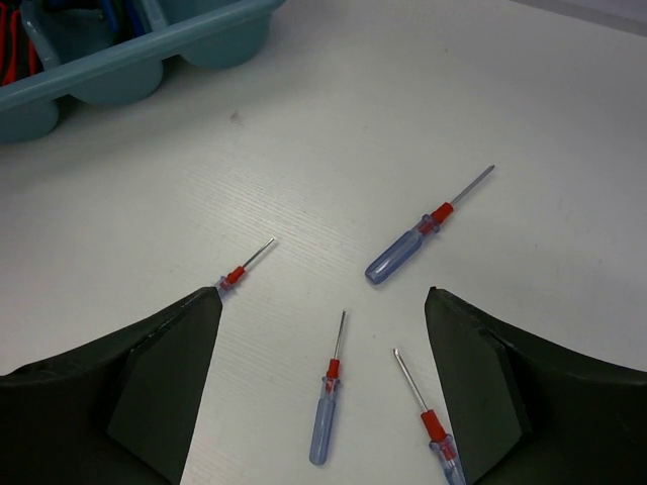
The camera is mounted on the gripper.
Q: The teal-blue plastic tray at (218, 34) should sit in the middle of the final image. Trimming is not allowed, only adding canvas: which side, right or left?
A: left
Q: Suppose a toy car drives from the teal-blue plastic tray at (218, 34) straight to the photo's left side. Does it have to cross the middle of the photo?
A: no
